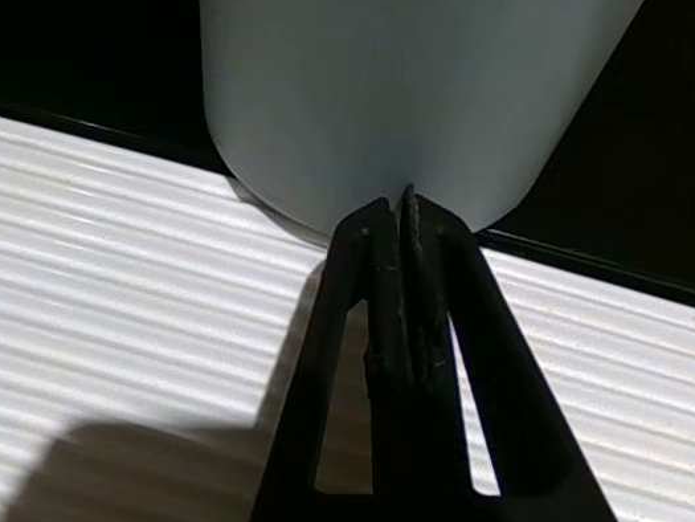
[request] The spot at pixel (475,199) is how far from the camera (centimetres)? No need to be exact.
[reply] 13 cm
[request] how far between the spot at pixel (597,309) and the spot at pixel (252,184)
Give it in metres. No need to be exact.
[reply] 0.06 m
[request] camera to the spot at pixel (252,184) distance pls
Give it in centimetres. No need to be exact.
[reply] 14 cm
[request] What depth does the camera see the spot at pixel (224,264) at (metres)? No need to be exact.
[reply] 0.13 m
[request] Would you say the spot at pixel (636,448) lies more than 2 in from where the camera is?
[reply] yes
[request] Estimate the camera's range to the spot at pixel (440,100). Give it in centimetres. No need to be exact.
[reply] 11 cm
